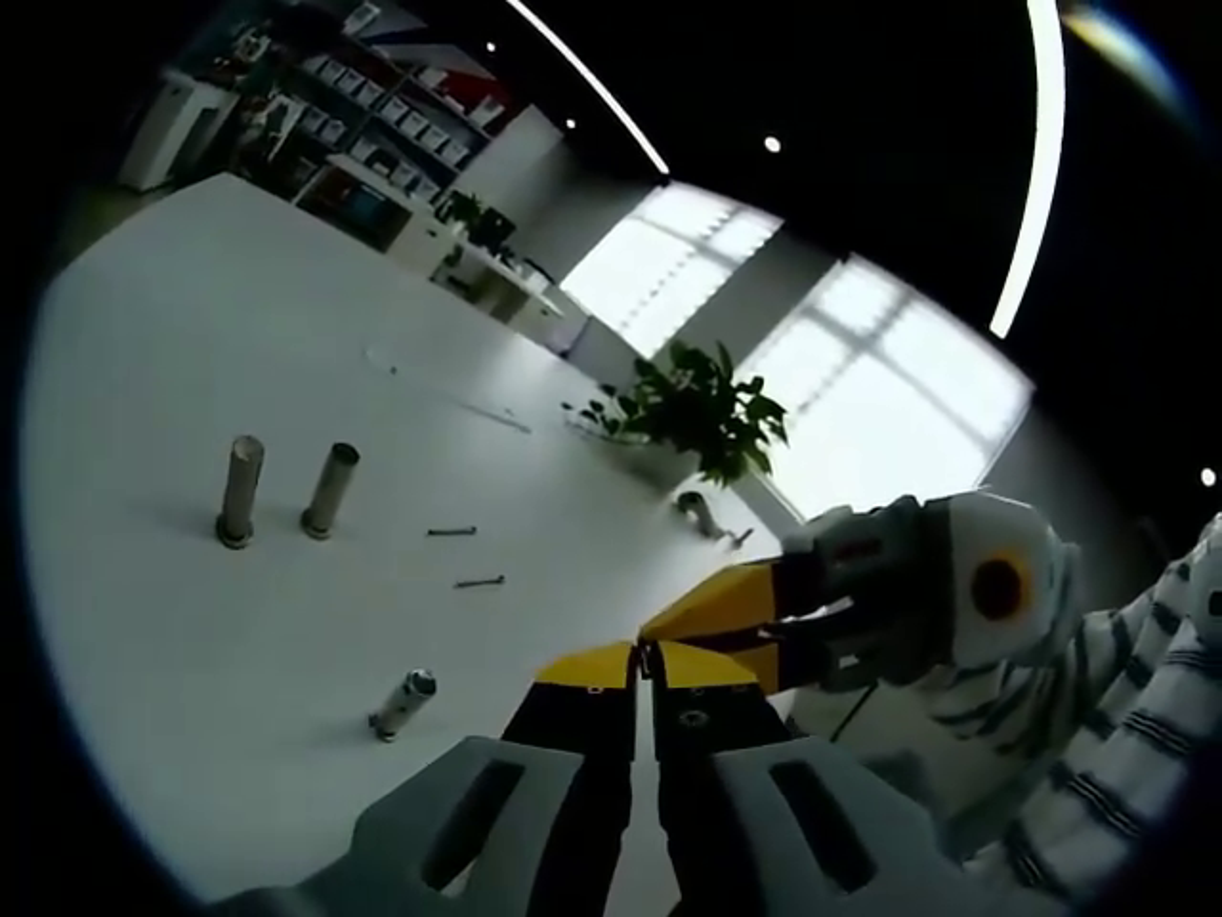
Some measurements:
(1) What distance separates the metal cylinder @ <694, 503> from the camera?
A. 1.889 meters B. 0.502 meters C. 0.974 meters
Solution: C.
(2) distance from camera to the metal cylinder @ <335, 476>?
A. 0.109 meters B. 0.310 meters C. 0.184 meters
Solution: C.
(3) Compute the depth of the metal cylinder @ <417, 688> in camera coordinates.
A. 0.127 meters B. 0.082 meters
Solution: A.
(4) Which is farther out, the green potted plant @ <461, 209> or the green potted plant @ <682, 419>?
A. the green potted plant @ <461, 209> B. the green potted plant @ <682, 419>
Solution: A.
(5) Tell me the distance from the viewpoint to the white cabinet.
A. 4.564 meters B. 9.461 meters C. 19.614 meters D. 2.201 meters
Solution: D.
